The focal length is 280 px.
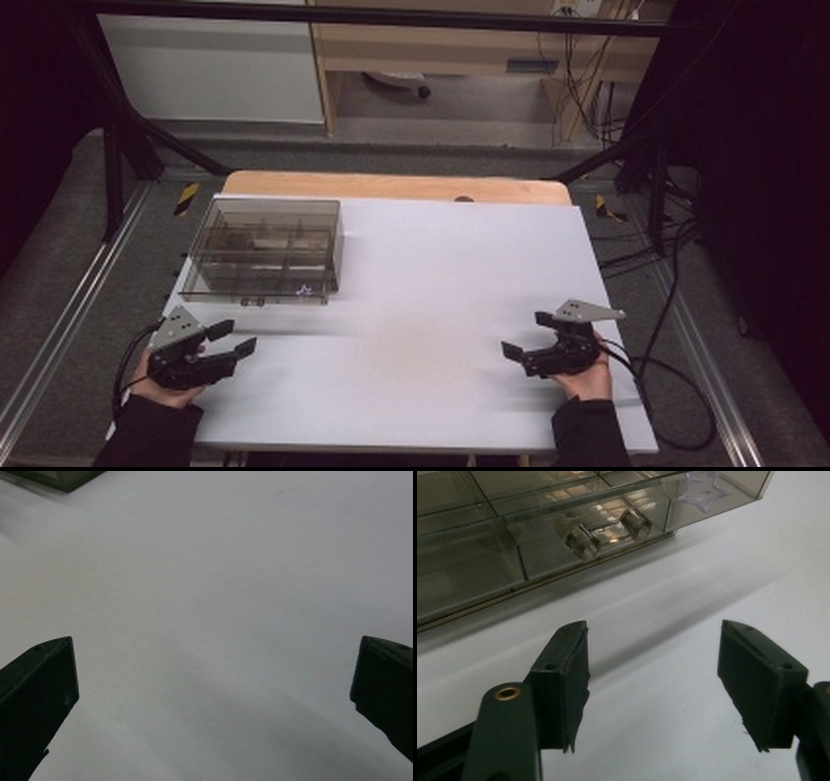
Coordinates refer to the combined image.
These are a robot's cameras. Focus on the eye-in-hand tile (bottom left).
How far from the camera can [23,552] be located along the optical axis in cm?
25.2

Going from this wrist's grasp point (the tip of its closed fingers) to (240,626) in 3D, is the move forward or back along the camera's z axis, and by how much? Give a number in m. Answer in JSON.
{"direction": "forward", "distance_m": 0.051}

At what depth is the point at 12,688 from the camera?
0.059m

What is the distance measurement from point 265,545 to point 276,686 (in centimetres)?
11.3

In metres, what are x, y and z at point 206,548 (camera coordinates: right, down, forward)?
(0.000, -0.060, 0.216)

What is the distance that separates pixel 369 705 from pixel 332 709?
4.4 cm

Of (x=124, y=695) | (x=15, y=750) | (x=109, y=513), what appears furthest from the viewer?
(x=109, y=513)

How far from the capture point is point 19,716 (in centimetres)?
6.1

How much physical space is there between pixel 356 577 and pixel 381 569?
0.016 m

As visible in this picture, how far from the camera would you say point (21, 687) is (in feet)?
0.202

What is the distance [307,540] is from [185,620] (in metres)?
0.108

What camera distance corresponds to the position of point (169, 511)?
10.23 inches

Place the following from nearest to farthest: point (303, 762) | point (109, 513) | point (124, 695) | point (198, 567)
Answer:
point (303, 762), point (124, 695), point (198, 567), point (109, 513)

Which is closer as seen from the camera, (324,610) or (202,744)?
(202,744)

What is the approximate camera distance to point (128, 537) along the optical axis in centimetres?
24.1

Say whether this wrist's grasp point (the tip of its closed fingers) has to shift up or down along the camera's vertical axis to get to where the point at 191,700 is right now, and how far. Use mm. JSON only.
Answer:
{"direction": "down", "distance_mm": 30}

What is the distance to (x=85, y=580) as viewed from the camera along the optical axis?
0.695ft

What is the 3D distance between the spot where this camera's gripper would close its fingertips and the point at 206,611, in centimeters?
6.4

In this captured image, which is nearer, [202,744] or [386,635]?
[202,744]

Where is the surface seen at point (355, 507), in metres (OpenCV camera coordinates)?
(0.114, -0.091, 0.222)

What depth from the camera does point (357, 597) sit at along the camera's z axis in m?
0.166

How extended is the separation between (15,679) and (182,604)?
0.411ft

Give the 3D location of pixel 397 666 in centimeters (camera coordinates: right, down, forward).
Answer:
(4.9, 1.1, 7.6)

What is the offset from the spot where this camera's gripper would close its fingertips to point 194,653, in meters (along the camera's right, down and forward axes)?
(-0.008, 0.009, 0.043)

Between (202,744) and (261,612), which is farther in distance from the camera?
(261,612)

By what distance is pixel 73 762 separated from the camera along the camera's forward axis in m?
0.126

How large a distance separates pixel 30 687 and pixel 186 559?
0.531 ft
